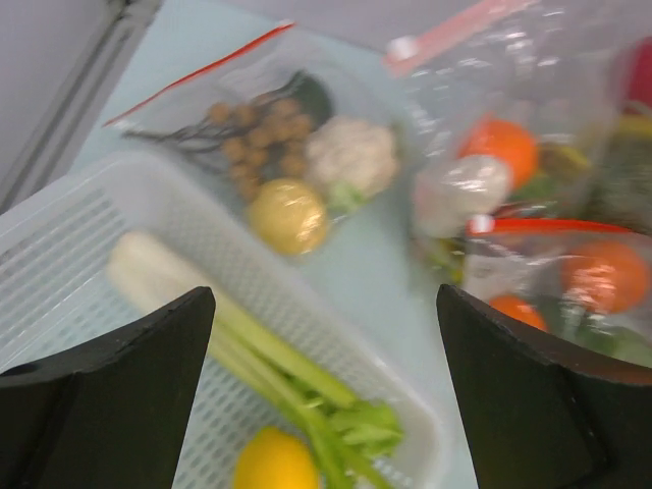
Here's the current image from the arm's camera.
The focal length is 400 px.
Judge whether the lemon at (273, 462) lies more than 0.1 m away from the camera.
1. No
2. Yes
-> 2
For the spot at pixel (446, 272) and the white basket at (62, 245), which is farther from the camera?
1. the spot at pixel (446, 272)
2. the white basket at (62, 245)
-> 1
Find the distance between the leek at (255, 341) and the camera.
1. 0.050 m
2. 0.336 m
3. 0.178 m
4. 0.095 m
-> 2
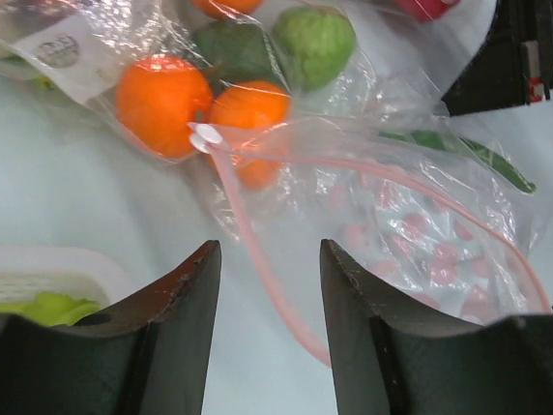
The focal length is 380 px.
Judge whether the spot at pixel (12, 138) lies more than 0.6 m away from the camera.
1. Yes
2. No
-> 2
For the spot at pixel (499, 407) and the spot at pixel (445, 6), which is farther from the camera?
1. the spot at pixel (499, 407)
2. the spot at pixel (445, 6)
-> 2
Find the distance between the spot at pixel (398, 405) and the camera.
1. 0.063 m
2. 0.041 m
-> 1
